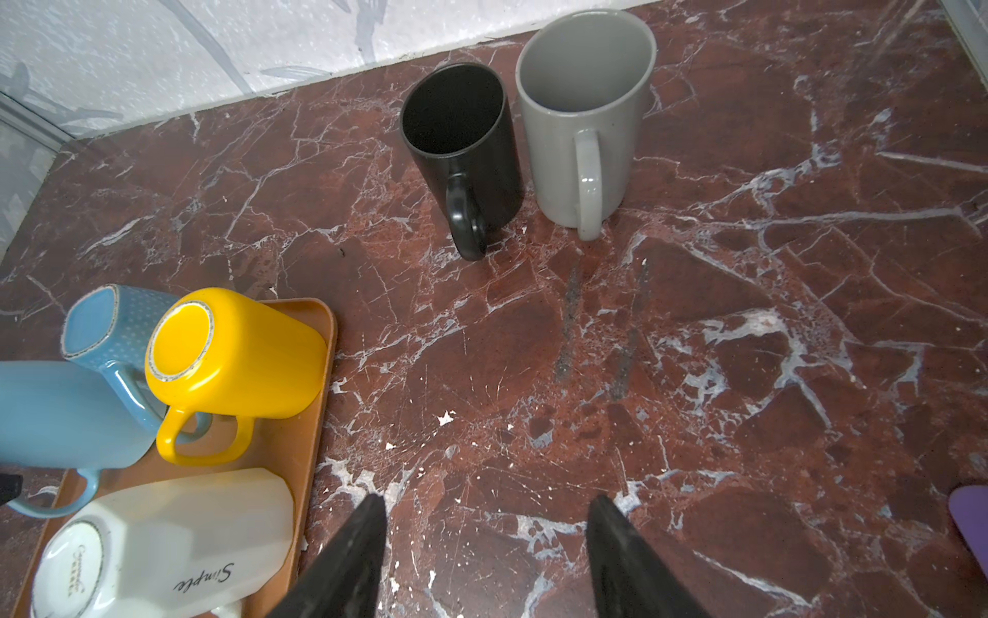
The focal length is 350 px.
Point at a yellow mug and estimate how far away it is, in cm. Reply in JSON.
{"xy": [234, 359], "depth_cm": 23.1}
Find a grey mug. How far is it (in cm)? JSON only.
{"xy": [584, 67], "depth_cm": 24.1}
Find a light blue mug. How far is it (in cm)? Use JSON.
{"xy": [84, 428], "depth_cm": 29.0}
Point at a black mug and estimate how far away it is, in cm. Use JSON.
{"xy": [458, 134], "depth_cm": 29.5}
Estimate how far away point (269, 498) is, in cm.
26.0
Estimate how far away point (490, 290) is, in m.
0.301
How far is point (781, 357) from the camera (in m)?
0.232
